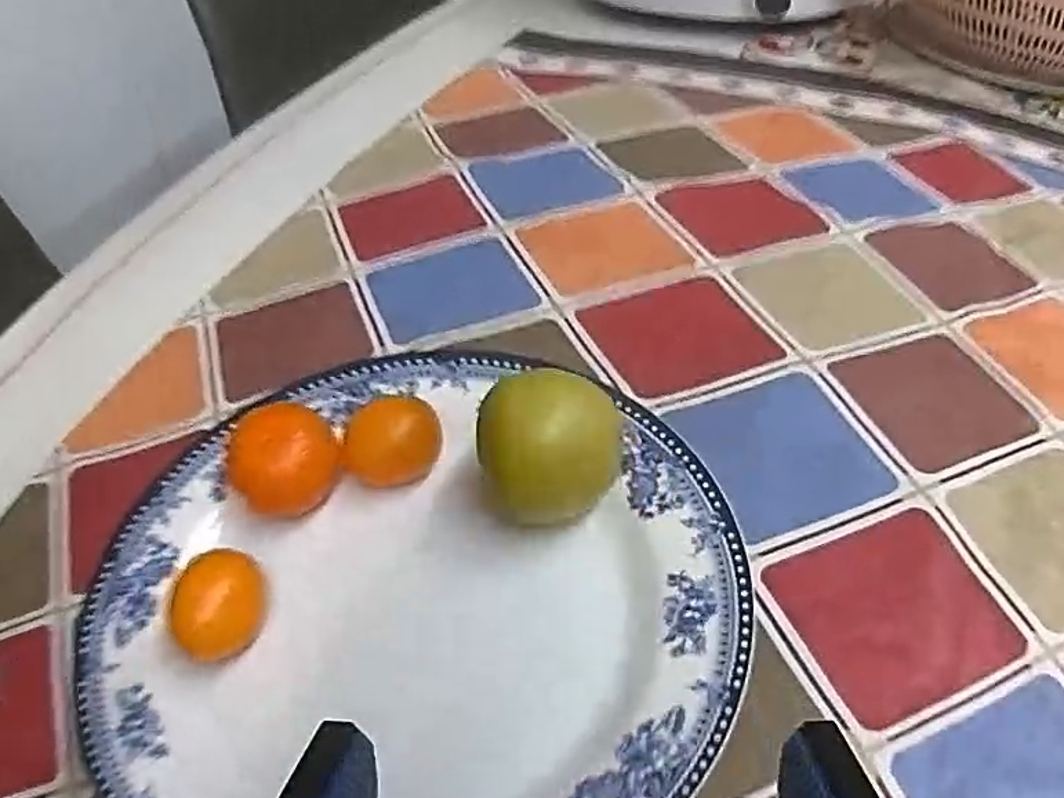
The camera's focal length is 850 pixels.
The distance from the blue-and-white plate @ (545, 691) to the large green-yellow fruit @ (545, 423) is 7.8 centimeters.
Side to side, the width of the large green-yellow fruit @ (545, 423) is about 4.4 centimeters.
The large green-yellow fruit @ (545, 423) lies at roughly 25.2 centimeters from the camera.
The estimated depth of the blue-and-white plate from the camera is 24.1 centimeters.
